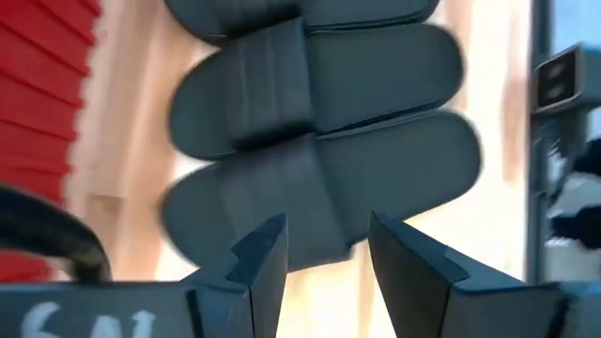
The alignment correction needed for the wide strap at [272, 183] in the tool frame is 31mm left and 22mm down.
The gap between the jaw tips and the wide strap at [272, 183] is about 102mm.
